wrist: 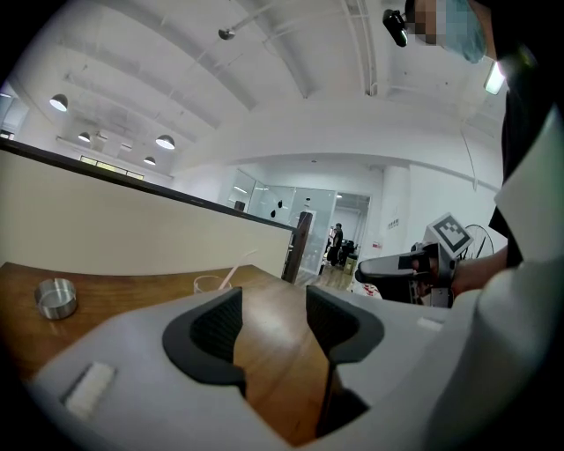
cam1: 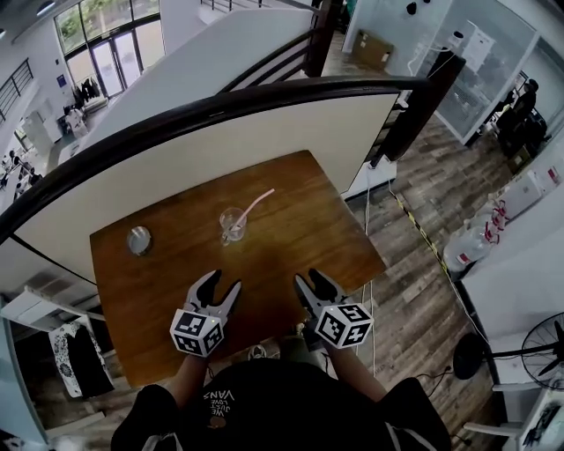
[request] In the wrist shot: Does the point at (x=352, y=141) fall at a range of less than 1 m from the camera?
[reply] no
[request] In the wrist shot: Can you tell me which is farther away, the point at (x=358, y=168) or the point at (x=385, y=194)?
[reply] the point at (x=358, y=168)
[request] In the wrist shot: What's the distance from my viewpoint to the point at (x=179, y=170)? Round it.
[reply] 4.2 m
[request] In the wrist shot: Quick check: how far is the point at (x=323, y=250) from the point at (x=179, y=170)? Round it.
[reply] 5.8 m
